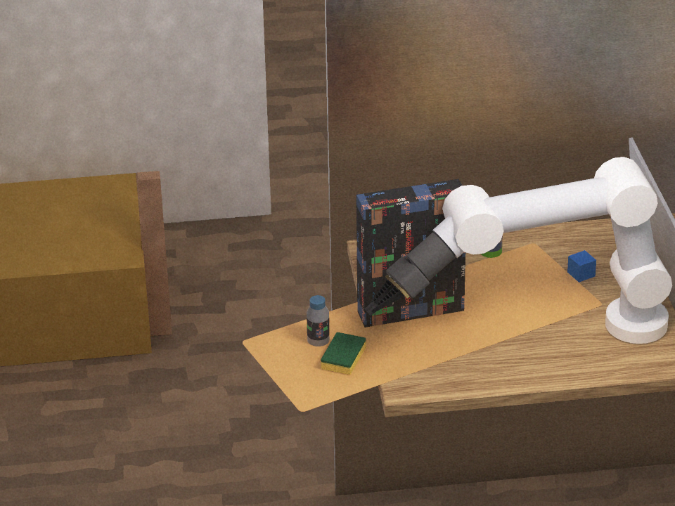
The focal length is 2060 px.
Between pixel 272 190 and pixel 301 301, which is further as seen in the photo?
pixel 272 190

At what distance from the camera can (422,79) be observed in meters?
4.36

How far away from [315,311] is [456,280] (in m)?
0.29

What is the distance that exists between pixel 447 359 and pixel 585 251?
42.0cm

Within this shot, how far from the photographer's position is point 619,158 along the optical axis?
386.7cm

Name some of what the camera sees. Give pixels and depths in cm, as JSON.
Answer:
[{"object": "box", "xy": [396, 237], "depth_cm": 395.2}, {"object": "sponge", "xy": [343, 353], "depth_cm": 394.9}]

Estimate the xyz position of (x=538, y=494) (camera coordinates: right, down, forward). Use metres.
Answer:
(0.487, 0.584, 4.992)

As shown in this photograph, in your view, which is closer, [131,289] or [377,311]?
[377,311]

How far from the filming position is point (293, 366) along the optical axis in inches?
155.83

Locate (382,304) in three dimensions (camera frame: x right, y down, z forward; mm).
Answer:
(85, 97, 3865)

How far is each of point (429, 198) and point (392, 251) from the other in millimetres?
131

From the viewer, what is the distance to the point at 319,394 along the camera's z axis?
3.89 metres

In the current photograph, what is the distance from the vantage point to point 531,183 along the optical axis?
179.10 inches

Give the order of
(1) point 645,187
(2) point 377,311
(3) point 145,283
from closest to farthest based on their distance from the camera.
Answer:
(1) point 645,187
(2) point 377,311
(3) point 145,283

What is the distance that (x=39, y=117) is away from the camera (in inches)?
225.11

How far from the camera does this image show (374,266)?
3.98 metres

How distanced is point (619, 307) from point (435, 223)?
40.3 cm

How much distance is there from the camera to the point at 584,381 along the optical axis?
3.91 metres
